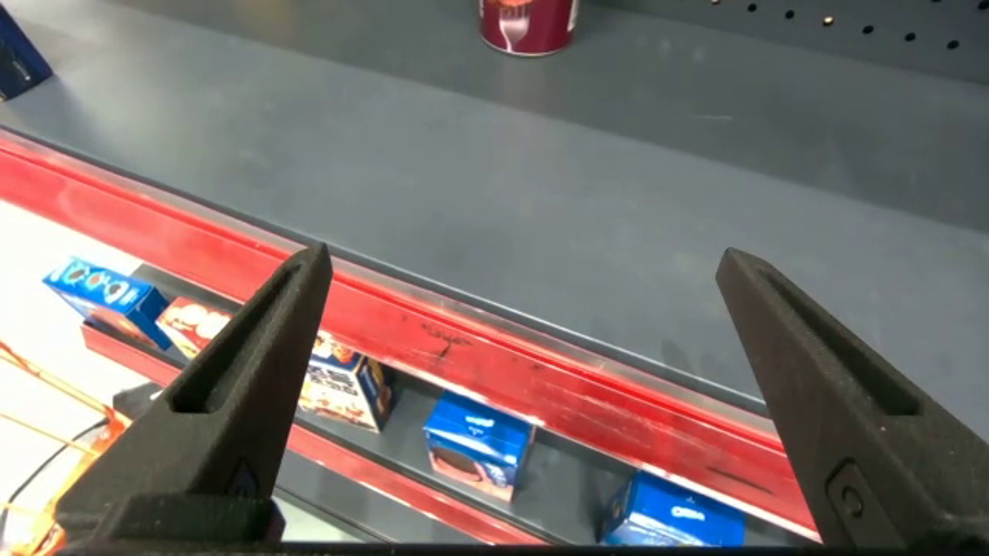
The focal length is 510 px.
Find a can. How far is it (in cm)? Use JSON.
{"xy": [527, 25], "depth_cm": 32.9}
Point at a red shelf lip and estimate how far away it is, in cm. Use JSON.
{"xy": [634, 416], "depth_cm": 23.1}
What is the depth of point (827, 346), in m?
0.091
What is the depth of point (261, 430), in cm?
8.4
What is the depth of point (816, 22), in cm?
35.2
